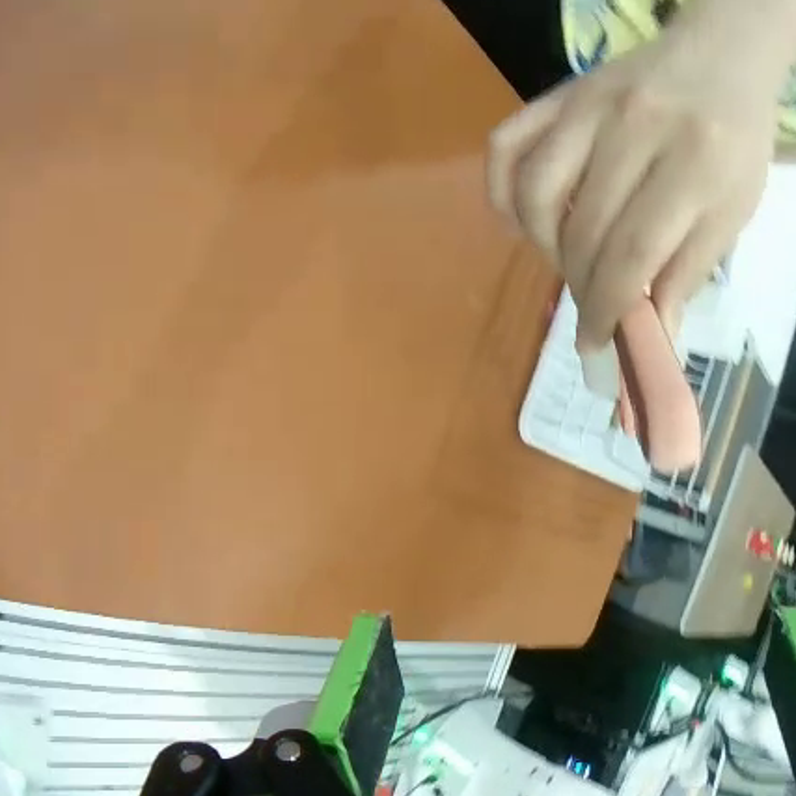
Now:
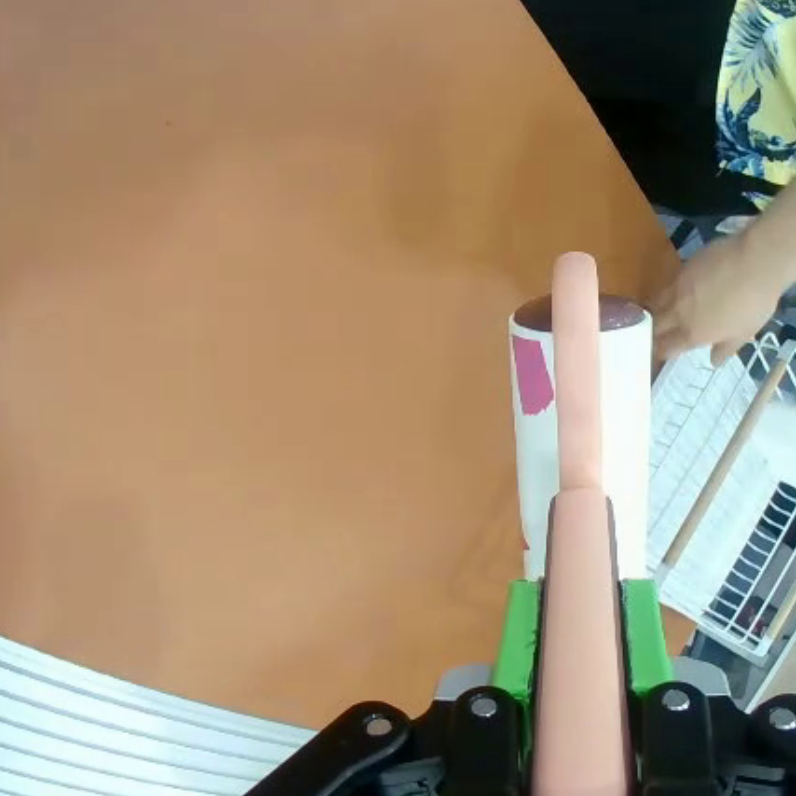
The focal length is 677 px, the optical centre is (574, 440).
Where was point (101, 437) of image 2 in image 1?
[125, 394]
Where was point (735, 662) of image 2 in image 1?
[674, 547]
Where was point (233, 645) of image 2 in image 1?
[260, 570]
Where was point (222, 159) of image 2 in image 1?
[196, 134]
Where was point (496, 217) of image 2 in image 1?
[419, 151]
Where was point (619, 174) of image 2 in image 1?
[511, 100]
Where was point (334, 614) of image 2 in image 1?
[338, 524]
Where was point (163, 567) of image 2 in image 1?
[191, 506]
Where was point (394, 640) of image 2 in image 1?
[390, 541]
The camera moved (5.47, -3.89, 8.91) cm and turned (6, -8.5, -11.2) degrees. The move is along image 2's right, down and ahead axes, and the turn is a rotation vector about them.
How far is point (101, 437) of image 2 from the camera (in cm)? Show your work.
Same point in image 1: (125, 394)
Lens distortion: too large to triangulate
Estimated depth ≈ 34.8 cm
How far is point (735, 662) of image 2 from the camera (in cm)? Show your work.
Same point in image 1: (674, 547)
Lens distortion: too large to triangulate
Estimated depth ≈ 235.0 cm
